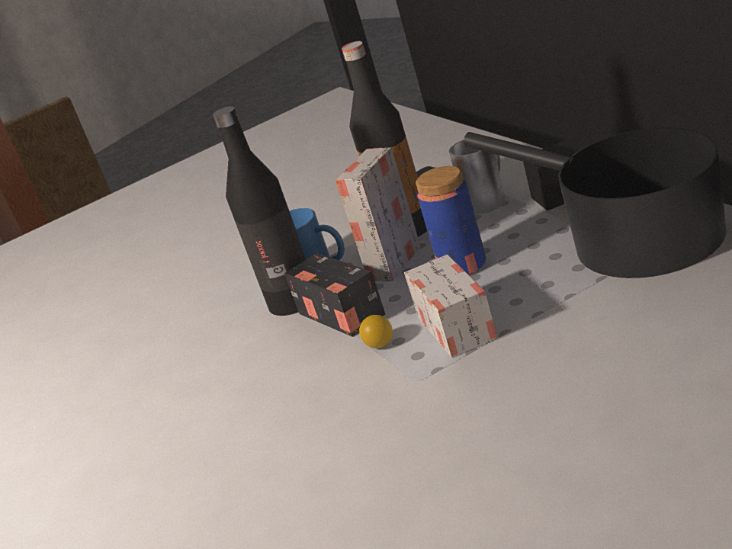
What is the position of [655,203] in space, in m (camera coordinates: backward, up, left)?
(-1.294, 0.086, -0.348)

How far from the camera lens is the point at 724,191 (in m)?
1.75

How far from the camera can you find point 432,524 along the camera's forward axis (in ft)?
3.50

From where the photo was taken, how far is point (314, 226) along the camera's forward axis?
1.57 meters

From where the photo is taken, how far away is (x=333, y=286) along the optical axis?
1.41 meters

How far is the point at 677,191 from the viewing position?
129.1 cm

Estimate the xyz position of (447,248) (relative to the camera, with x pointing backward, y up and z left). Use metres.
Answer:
(-1.457, 0.036, -0.110)

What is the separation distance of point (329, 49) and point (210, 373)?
4396mm

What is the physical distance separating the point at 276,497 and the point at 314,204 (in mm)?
761

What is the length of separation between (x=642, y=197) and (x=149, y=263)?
88.4 centimetres

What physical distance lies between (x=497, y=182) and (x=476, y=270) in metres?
0.20

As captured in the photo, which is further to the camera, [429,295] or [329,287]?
[329,287]

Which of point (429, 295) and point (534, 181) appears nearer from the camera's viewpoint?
point (429, 295)

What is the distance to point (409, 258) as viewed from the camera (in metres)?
1.57

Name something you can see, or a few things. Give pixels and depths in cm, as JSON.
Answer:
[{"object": "mug", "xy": [479, 176], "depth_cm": 160.4}, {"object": "ball", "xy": [376, 331], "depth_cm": 135.7}]

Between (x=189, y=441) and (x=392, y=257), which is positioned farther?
(x=392, y=257)

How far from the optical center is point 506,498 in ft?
3.52

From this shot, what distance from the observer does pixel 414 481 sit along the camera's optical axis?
1.13 m
